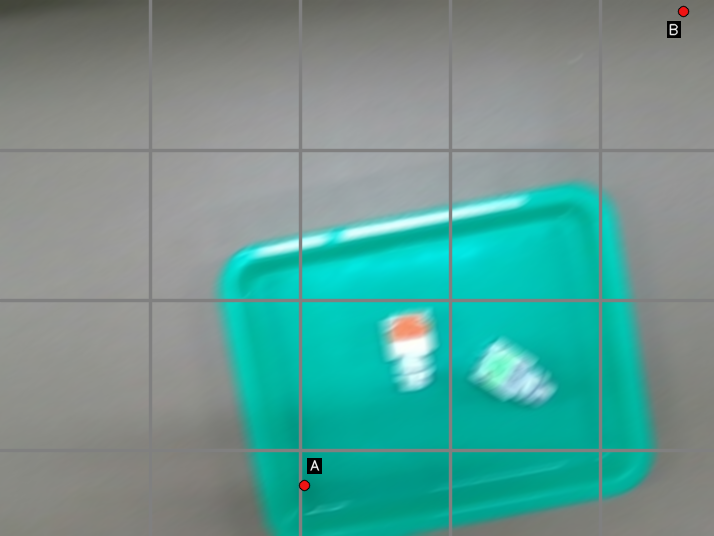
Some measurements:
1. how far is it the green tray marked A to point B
52.1 cm
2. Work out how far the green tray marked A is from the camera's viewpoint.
57.5 cm
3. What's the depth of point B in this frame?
58.7 cm
